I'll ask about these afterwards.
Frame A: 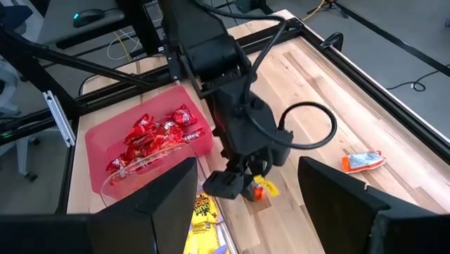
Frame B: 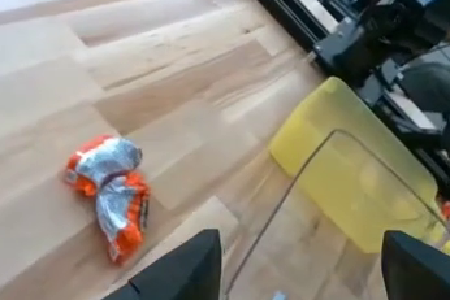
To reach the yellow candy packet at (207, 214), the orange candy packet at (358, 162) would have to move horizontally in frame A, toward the left.
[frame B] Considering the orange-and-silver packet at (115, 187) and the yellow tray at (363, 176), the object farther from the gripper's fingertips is the yellow tray.
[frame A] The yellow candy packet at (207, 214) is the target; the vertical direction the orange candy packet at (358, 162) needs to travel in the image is down.
